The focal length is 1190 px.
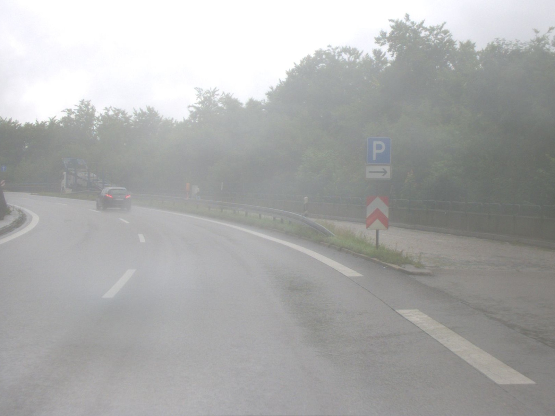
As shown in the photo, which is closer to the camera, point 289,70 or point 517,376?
point 517,376

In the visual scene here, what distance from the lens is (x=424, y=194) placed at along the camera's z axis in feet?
87.3

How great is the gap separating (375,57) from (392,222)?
3.67 m

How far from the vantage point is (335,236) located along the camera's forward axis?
33.2 metres

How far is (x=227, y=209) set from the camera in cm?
2676

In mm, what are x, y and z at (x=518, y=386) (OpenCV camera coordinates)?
(1908, 1402, 9437)

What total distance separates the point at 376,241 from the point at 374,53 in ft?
13.7

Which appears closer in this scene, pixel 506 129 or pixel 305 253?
pixel 305 253

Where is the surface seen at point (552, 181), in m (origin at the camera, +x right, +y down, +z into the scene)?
(10.70, -1.02, 46.32)

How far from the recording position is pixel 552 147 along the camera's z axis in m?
51.3

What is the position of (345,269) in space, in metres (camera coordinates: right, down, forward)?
(1.52, 1.37, 26.71)

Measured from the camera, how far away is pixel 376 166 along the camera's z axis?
26.6 meters

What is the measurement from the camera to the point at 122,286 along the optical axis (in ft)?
61.2

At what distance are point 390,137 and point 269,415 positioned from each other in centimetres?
1908

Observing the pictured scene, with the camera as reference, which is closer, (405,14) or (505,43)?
(405,14)

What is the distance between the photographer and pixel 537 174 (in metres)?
54.6

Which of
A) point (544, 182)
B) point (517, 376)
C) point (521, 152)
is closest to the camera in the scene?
point (517, 376)

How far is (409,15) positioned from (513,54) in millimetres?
30987

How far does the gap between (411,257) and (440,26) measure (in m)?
5.91

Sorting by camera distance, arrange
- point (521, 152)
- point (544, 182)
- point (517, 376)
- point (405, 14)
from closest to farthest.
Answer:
point (517, 376)
point (405, 14)
point (544, 182)
point (521, 152)

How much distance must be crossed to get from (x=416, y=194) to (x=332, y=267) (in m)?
2.49

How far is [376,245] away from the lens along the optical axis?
26879 millimetres

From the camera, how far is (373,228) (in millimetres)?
26774
